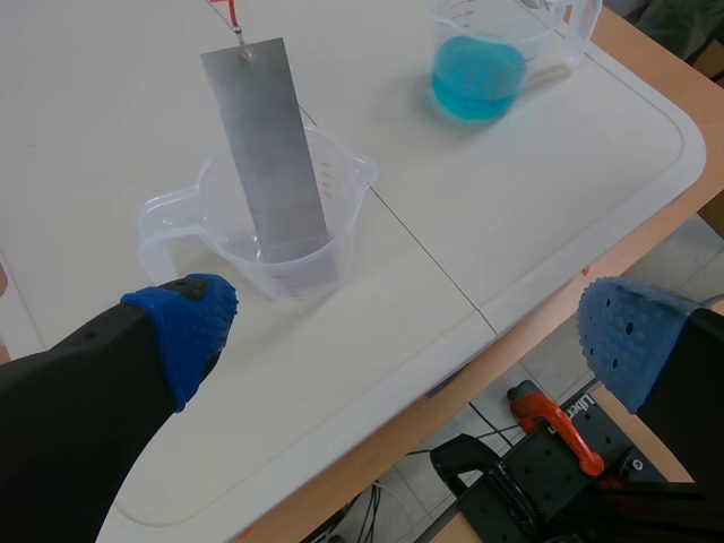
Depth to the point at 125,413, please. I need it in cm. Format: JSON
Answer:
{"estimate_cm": 8.0}
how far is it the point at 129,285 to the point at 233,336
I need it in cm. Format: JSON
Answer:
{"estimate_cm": 8.5}
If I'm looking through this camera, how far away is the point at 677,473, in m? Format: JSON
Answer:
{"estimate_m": 0.445}
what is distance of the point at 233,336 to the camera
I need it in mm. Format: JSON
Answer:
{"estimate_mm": 294}
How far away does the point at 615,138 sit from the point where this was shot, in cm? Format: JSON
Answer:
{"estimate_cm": 37.0}
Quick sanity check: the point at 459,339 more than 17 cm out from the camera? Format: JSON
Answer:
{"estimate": true}
